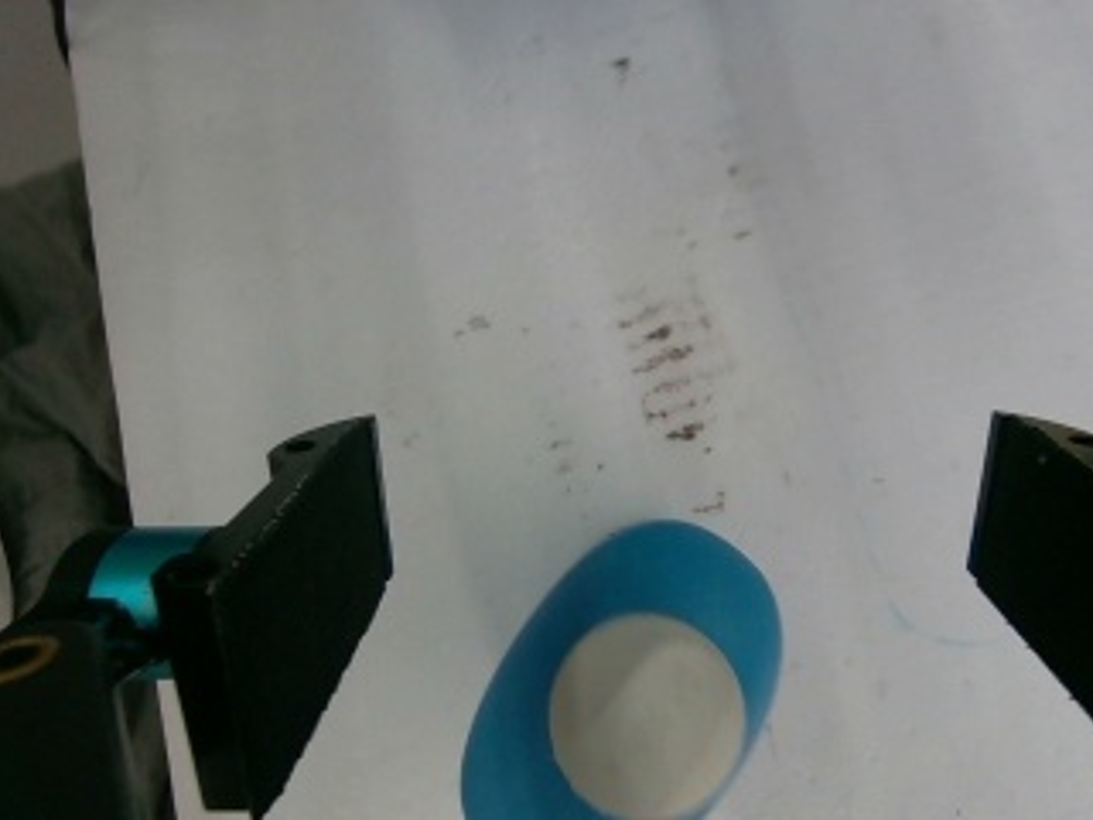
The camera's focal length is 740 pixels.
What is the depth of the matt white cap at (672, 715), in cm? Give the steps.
True span ≈ 3.0 cm
Opposite edges: (551, 715), (742, 715)
Apparent span = 742 − 551 = 191 px
Distance from the camera = focal length × true span / apparent span = 740 × 3.0 / 191 = 11.6 cm
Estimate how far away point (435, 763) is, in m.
0.296
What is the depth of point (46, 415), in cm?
36.6
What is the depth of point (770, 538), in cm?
31.3
